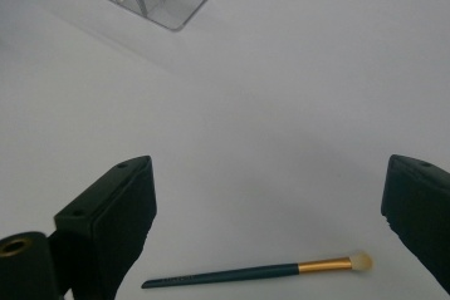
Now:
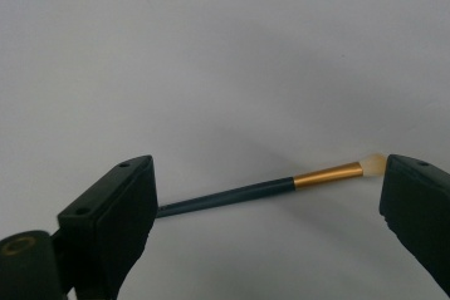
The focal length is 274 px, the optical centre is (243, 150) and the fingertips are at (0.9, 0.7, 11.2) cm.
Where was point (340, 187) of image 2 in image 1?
[333, 277]
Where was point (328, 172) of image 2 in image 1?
[324, 263]
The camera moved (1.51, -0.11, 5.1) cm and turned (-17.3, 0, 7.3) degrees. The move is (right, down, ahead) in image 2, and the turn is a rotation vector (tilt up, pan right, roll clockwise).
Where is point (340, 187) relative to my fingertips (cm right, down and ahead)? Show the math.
Match in image 1: (333, 277)
Lens distortion: small, but the point shifts too little to triangulate reliably
Depth ≈ 14.5 cm
Right of the camera = (x - centre x) · depth / focal length = (340 - 243) · 14.5 / 274 = 5.1 cm
Down from the camera = (y - centre y) · depth / focal length = (187 - 150) · 14.5 / 274 = 2.0 cm
From the fingertips = (right, down, depth) - fingertips = (5.1, 2.0, 14.5) - (0.9, 0.7, 11.2) = (4.2, 1.3, 3.3) cm
Would the fingertips close on that exact spot? no
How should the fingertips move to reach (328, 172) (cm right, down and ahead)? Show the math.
Match in image 1: (324, 263)
Lens distortion: small
Without the rotation = (324, 263) rotated by (17.3, 0, -7.3) degrees = (326, 165)
Shift in y = 165 - 172 = -7 px, too small to triangulate
Depth ≈ 14.2 cm
Right of the camera = (x - centre x) · depth / focal length = (328 - 243) · 14.2 / 274 = 4.4 cm
Down from the camera = (y - centre y) · depth / focal length = (172 - 150) · 14.2 / 274 = 1.1 cm
From the fingertips = (right, down, depth) - fingertips = (4.4, 1.1, 14.2) - (0.9, 0.7, 11.2) = (3.5, 0.4, 3.0) cm
Would the fingertips close on that exact spot? no
